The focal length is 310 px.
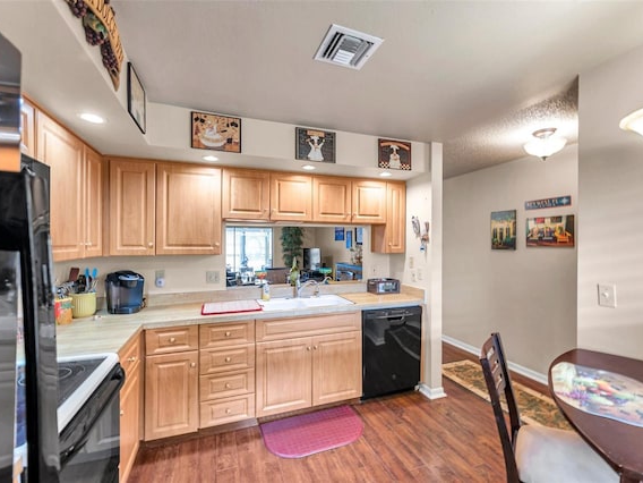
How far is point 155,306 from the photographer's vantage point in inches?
106

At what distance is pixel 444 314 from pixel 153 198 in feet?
13.8

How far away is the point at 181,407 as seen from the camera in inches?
89.8

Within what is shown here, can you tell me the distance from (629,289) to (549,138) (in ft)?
4.81

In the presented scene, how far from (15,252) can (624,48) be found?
2.57m

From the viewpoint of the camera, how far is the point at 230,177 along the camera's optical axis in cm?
274

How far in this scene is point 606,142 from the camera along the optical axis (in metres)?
1.73

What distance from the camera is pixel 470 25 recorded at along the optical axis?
145 cm

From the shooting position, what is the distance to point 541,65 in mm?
1758

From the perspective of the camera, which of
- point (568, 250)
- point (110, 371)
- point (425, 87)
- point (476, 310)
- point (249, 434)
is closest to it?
point (110, 371)

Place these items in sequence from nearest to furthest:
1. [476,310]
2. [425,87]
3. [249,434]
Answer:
[425,87], [249,434], [476,310]

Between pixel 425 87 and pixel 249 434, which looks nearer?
pixel 425 87

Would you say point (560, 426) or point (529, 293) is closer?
point (560, 426)

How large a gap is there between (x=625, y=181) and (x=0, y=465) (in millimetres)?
2512

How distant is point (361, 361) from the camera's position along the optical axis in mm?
2832

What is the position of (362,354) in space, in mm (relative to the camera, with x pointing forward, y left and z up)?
(2836, -383, -1039)

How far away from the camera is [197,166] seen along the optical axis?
8.73 ft

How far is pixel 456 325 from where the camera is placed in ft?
14.8

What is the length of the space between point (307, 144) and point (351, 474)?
2.45m

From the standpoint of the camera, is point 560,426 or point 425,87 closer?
point 425,87

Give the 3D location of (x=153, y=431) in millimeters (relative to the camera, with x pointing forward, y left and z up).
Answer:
(2215, 1190, -1345)

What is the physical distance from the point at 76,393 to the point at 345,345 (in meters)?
2.00

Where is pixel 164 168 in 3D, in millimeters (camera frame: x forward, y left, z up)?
(2573, 1290, 602)
